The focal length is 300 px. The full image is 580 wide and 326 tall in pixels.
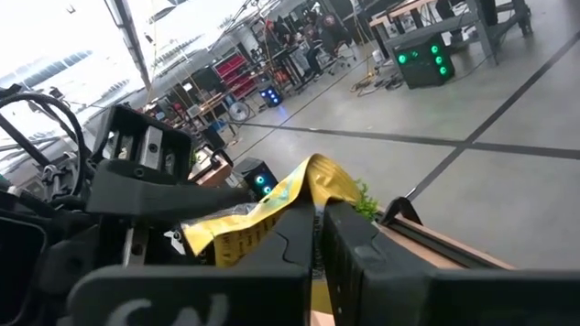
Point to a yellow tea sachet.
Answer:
(264,212)

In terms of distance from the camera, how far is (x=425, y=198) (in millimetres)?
1871

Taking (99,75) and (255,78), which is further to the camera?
(255,78)

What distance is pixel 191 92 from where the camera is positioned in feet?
16.232

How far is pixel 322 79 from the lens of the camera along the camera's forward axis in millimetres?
5676

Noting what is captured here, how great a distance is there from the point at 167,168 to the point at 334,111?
4275mm

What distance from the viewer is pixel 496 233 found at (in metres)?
1.409

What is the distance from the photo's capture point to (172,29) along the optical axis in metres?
4.623

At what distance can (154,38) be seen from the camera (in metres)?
4.580

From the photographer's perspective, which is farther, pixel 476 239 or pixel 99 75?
pixel 99 75

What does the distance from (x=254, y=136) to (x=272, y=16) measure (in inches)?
82.08

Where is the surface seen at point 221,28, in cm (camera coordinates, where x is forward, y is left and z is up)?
(486.5, 113.5, 221.4)

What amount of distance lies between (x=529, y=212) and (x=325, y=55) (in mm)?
4524

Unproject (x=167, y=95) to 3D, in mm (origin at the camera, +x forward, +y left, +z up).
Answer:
(4852, 2018, 1107)

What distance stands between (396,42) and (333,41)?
183.2 centimetres

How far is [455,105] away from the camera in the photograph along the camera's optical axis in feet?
8.504

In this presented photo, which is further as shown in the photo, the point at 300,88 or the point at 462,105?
the point at 300,88

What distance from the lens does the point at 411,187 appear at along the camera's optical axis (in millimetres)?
2044
